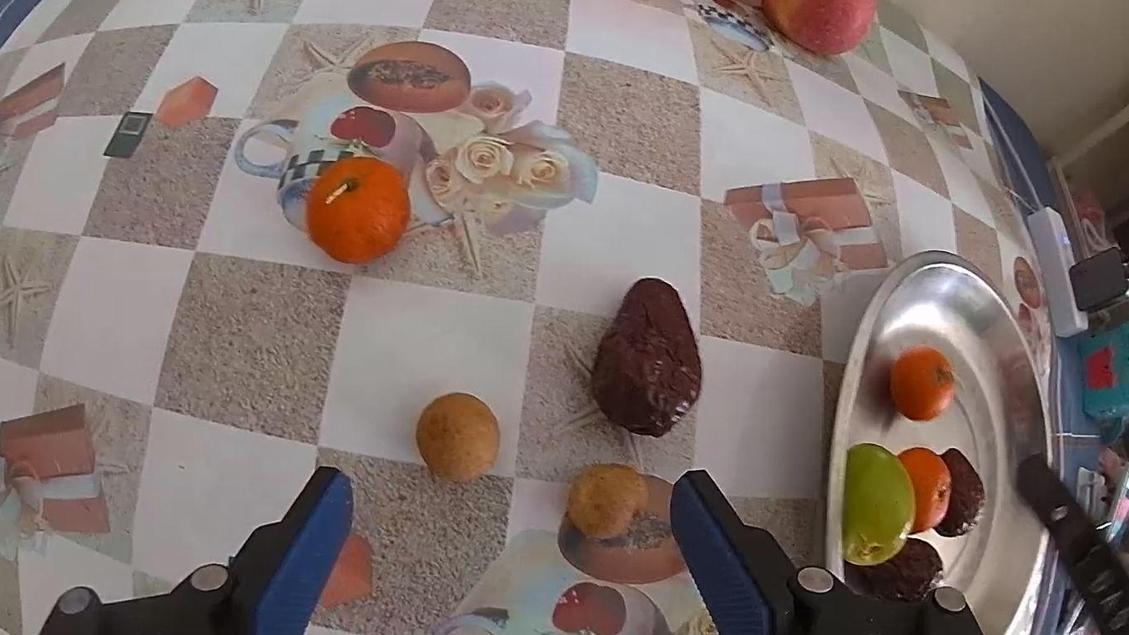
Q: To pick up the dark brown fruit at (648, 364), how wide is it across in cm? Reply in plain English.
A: Around 3.5 cm, I'd say.
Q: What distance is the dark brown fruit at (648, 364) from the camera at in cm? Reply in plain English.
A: 15.0 cm from the camera.
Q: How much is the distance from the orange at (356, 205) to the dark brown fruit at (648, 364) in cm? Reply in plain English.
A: They're about 10.3 cm apart.
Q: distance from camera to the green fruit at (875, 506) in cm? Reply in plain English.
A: The camera is 14.7 cm from the green fruit at (875, 506).
